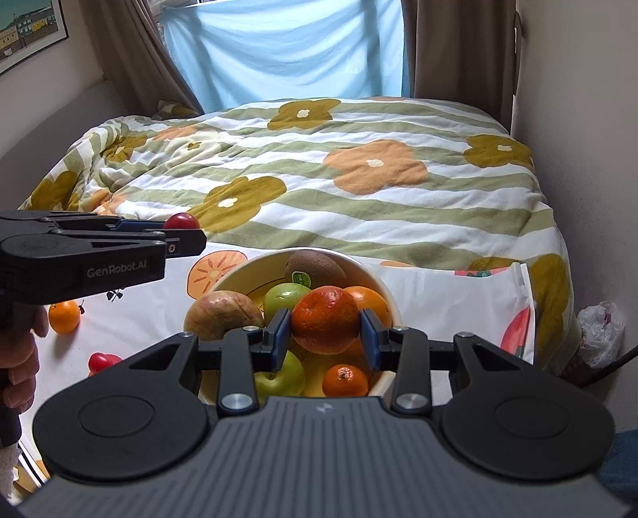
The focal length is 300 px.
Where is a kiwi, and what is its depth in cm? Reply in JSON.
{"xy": [314, 265], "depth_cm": 28.3}
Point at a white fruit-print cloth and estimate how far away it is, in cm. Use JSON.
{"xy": [439, 287], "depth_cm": 30.1}
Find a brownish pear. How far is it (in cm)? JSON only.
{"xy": [221, 310], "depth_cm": 22.8}
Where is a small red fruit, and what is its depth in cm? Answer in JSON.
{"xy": [99, 361], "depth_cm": 25.5}
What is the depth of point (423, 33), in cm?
96.0
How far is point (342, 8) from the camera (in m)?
1.080
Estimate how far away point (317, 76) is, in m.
1.358
